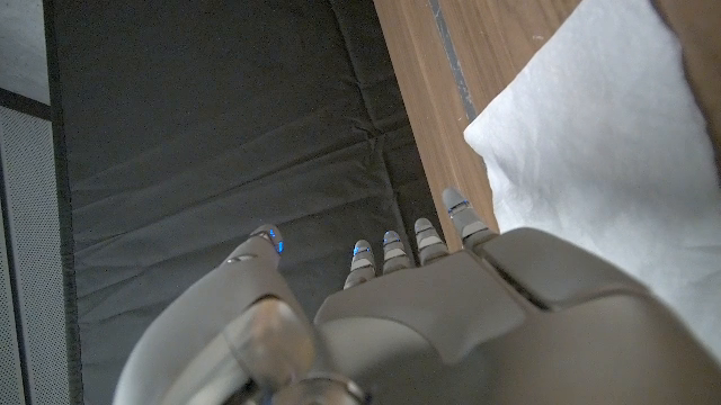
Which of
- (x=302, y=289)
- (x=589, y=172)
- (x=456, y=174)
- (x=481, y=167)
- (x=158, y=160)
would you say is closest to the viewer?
(x=589, y=172)

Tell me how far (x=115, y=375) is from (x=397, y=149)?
740mm

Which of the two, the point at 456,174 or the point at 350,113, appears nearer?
the point at 456,174

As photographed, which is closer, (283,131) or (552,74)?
(552,74)

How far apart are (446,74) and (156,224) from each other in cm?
64.6

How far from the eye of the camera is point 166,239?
1.839 ft

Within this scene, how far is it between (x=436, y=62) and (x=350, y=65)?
0.311 meters

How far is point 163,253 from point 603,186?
705mm

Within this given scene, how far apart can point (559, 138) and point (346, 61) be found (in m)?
0.510

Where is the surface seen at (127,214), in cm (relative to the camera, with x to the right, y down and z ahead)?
(-52.6, 1.1, 58.1)

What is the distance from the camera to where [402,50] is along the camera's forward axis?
423 millimetres

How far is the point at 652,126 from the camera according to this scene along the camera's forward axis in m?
0.098

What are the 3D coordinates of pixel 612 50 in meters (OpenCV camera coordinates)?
(0.106, -0.061, 0.104)

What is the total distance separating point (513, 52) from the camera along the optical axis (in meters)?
0.162

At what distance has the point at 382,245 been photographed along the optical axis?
504 mm

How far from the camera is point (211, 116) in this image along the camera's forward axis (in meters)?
0.583

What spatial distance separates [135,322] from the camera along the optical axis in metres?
0.543

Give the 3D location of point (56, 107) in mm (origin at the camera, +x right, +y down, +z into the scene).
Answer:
(-756, -237, 636)

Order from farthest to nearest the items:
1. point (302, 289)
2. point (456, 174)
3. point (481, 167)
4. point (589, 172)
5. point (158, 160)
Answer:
1. point (158, 160)
2. point (302, 289)
3. point (456, 174)
4. point (481, 167)
5. point (589, 172)

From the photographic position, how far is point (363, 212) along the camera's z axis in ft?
1.696

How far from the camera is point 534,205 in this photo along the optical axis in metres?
0.182

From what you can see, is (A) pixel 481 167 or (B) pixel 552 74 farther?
(A) pixel 481 167

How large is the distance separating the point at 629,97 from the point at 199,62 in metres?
0.756
